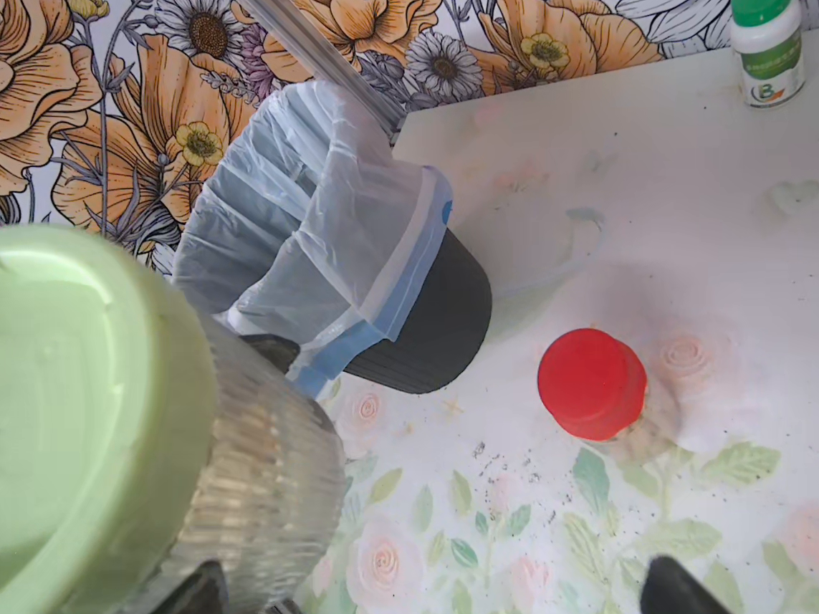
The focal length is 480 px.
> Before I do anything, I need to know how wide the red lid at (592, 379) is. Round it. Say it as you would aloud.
three inches
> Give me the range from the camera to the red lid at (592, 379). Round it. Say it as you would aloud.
thirteen inches
